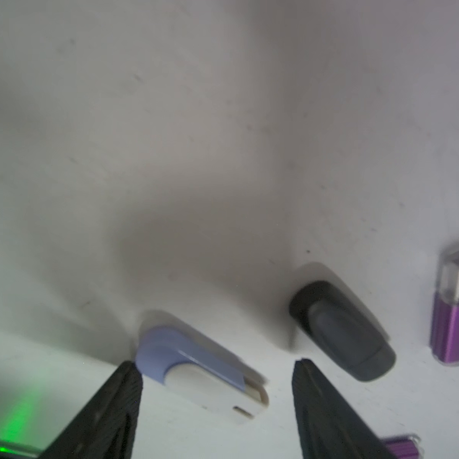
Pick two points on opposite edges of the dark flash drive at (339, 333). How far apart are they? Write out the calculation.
Actual size ≈ 1.8 cm
Edge pixels: (323, 350), (361, 313)
Size in pixels = sqrt((361 - 323)^2 + (350 - 313)^2) = 53 px
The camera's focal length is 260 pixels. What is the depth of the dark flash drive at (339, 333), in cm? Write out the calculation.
Depth = focal length * actual size / size in pixels = 260 * 1.8 / 53 = 8.8 cm
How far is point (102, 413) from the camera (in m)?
0.068
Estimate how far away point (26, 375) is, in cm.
9.6
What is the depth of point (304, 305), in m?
0.082
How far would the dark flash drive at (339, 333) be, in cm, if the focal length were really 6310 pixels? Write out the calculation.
Depth = focal length * actual size / size in pixels = 6310 * 1.8 / 53 = 214.3 cm
